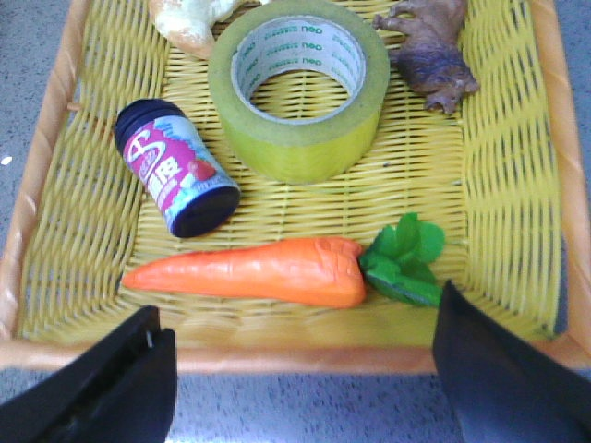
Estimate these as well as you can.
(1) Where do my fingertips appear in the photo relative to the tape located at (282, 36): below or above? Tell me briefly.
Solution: In the photo, the fingertips are below the tape located at (282, 36).
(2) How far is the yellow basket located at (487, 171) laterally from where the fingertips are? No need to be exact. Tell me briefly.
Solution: 11 cm right, more or less.
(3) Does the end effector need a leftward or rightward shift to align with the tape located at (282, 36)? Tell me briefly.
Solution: Left, I think.
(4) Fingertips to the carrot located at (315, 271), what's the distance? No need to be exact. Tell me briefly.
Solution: approx 12 cm
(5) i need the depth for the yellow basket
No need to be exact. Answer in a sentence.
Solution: It's roughly 28 cm from the lens.
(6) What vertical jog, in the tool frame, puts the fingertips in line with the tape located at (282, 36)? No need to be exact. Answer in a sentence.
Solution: The gripper should go 7 cm up.
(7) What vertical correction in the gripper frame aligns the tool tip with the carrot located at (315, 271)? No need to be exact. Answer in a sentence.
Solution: Go 4 cm down.
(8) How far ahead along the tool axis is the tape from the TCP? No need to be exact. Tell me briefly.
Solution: Looks like 23 cm.
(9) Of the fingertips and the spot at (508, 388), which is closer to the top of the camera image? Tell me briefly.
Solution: The fingertips are closer to the top edge than the spot at (508, 388).
